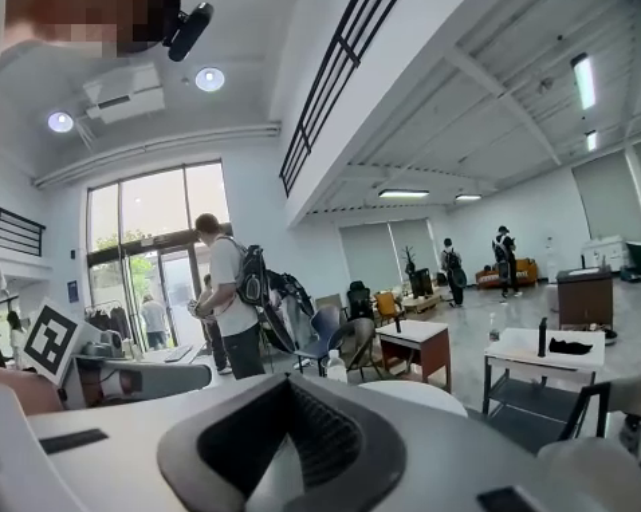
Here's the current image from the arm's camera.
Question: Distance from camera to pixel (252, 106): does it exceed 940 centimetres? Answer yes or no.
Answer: No

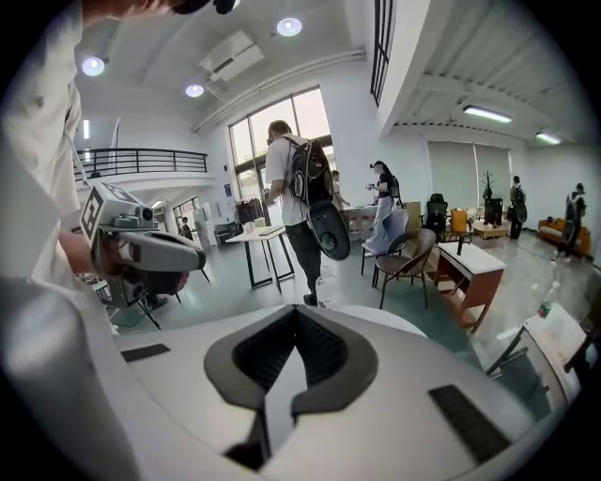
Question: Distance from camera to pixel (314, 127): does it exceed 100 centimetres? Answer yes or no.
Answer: Yes

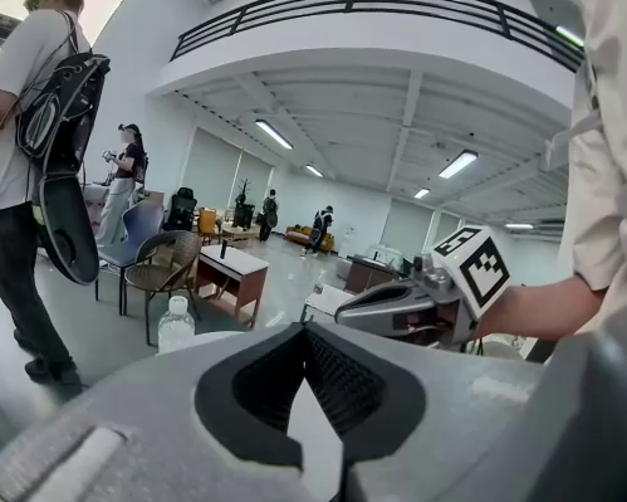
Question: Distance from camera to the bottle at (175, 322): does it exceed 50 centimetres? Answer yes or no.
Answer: No

